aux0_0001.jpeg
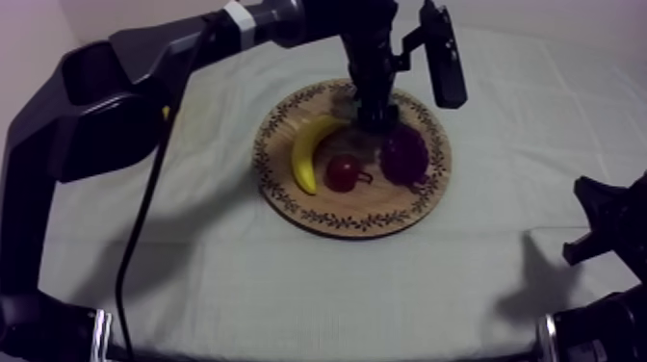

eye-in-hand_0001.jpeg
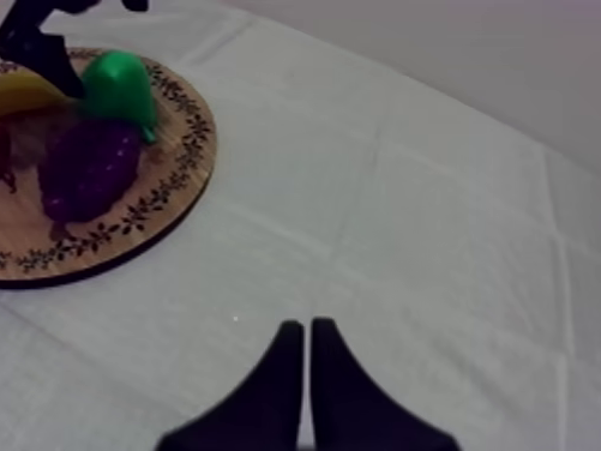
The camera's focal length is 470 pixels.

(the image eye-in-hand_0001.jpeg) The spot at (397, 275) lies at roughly 13.8 in from the camera.
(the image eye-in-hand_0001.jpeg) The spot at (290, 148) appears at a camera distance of 16.8 in.
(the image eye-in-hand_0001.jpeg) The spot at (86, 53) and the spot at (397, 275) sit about 15.6 in from each other.
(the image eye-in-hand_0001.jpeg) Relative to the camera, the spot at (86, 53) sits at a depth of 17.7 in.
